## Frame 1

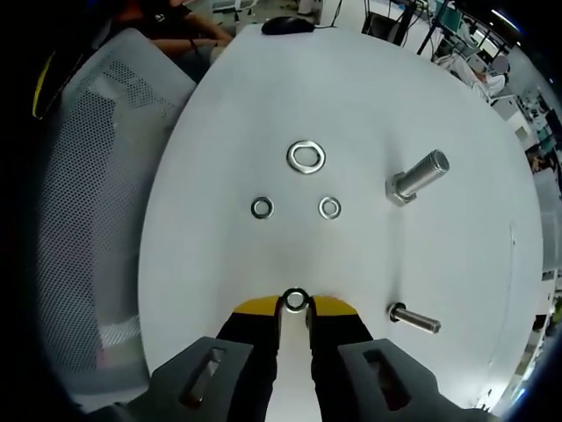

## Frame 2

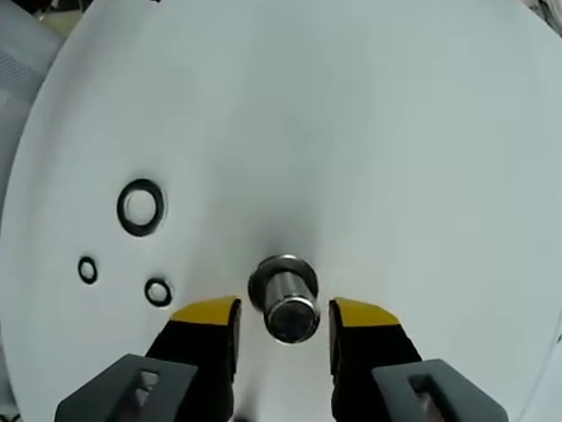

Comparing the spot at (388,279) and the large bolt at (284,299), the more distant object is the spot at (388,279).
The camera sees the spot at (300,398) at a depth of 14.2 centimeters.
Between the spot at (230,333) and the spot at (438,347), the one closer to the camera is the spot at (230,333).
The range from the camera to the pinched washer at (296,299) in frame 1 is 12.4 centimeters.
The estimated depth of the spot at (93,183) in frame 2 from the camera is 14.9 centimeters.
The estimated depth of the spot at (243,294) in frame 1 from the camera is 13.7 centimeters.
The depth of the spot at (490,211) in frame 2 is 15.6 centimeters.
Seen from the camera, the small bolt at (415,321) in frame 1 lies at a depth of 9.5 centimeters.
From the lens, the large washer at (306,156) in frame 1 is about 16.4 centimeters away.
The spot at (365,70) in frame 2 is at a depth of 16.1 centimeters.
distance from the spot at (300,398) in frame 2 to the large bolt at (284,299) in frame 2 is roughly 10.6 centimeters
